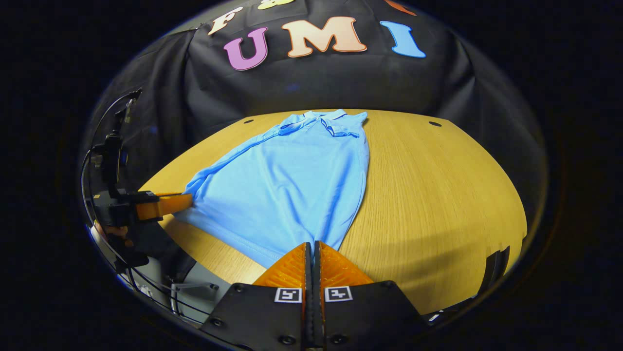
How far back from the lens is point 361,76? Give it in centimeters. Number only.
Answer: 52
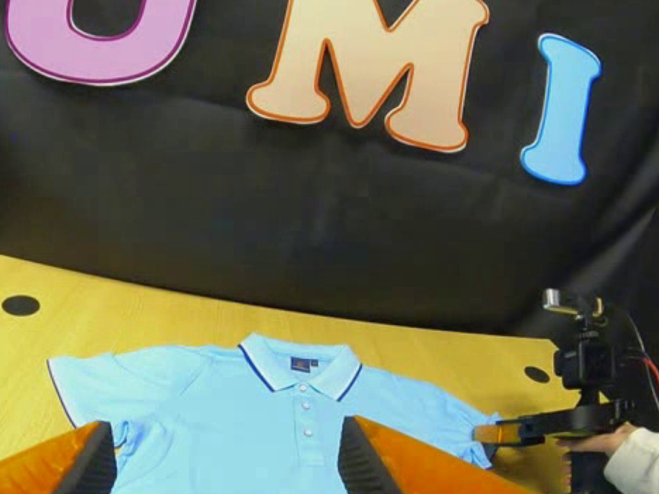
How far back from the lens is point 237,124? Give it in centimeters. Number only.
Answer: 58
